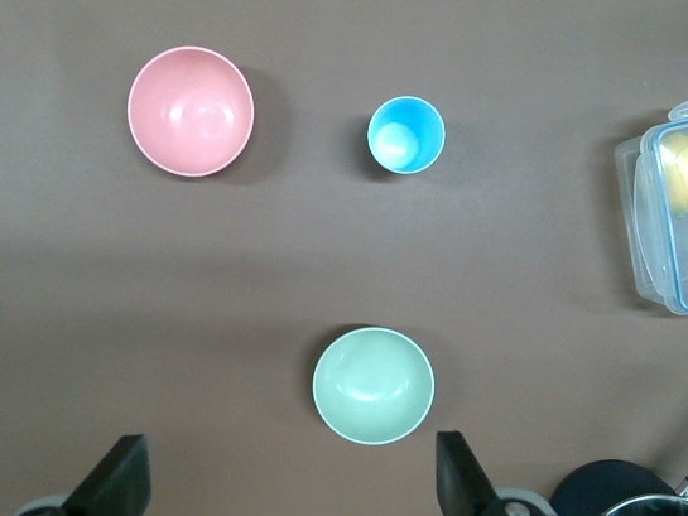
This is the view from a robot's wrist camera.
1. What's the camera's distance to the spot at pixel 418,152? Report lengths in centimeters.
About 56.1 centimeters
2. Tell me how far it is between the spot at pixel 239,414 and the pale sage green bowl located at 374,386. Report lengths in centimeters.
About 17.0 centimeters
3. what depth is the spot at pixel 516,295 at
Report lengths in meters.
About 0.589 meters
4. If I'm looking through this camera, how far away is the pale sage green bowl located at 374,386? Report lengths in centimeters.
About 59.0 centimeters
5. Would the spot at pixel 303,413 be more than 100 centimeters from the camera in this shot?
No
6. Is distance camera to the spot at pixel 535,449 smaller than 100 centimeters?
Yes
